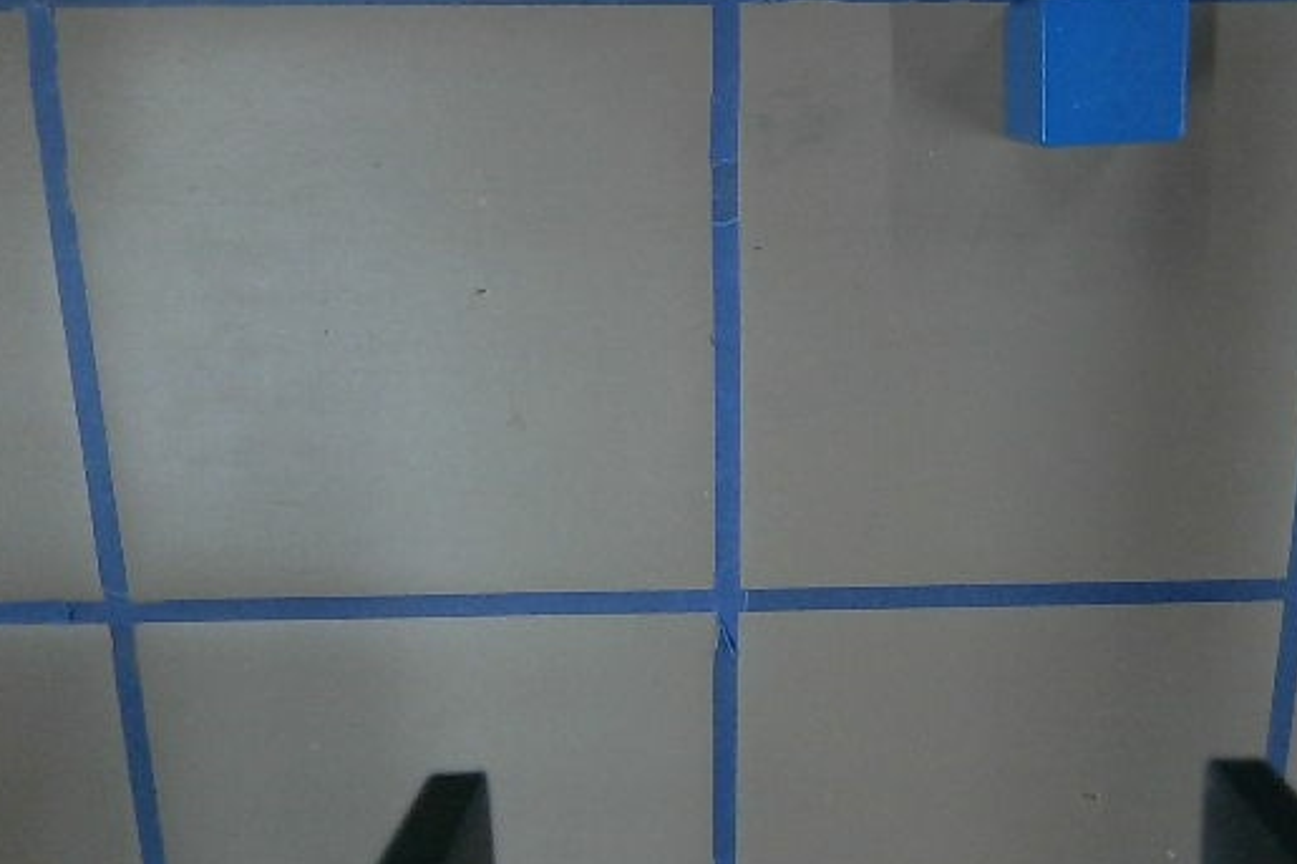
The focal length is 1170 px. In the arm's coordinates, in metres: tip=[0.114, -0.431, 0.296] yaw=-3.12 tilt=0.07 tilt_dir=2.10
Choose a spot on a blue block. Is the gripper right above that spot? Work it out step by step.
Blue block: pixel (1096, 61)
Going straight down, the gripper lands at: (758, 385)
Offset right in the picture ≈ 0.113 m
Offset up in the picture ≈ 0.116 m
Picture right, in the arm's axes = (cos(yaw), sin(yaw)) = (cos(-3.12), sin(-3.12)) = (-1.000, -0.022)
Picture up, in the arm's axes = (-sin(yaw), cos(yaw)) = (0.022, -1.000)
Move = offset right × picture right + offset up × picture up = 0.113 × (-1.000, -0.022) + 0.116 × (0.022, -1.000) = (-0.110, -0.118) m
Target = tip + move = (0.114, -0.431) + (-0.110, -0.118) = (0.004, -0.549) m
Distance to move = √((-0.110)² + (-0.118)²) = 0.161 m
Lined up (within 0.02 m)? 0.161 ≥ 0.02, so no
